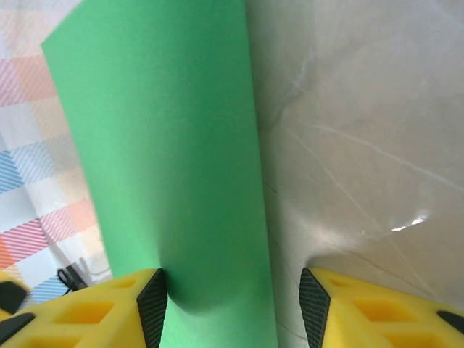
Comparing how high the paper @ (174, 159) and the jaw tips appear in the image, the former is higher.
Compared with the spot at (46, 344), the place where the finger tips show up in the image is higher.
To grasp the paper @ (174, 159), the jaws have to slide left.
